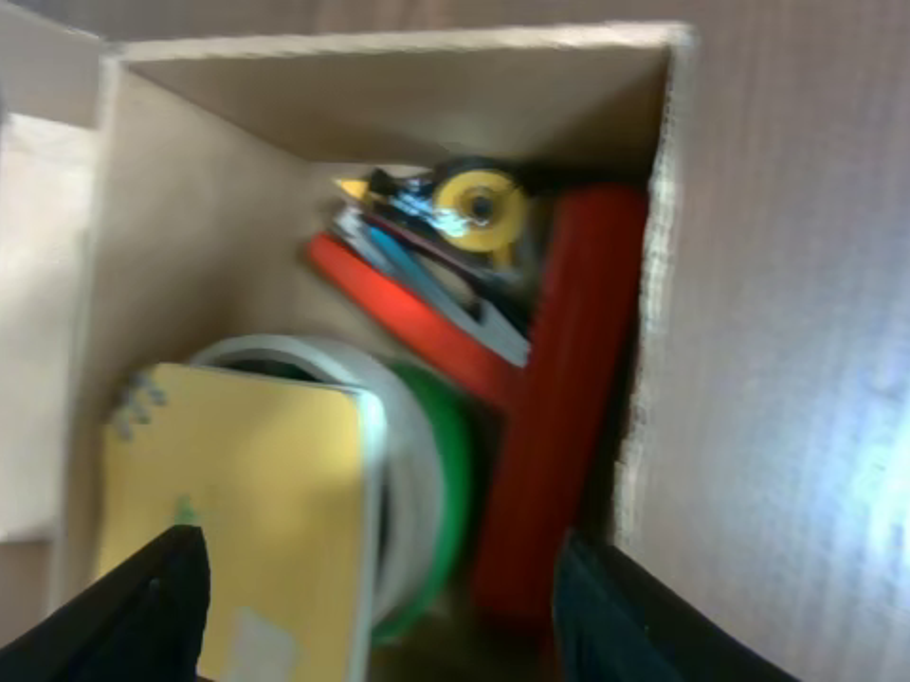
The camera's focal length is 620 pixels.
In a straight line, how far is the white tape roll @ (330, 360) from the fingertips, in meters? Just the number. 0.069
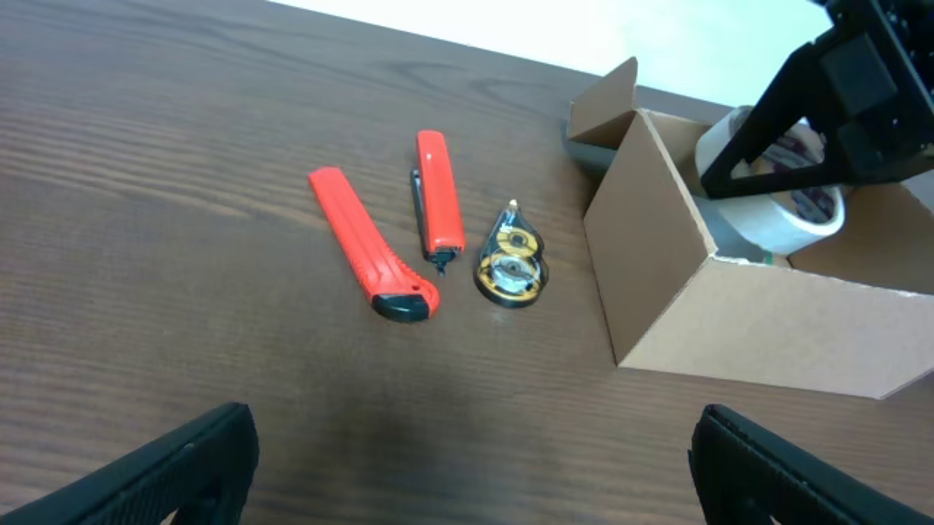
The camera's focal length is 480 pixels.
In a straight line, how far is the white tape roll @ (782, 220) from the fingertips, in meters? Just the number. 0.245
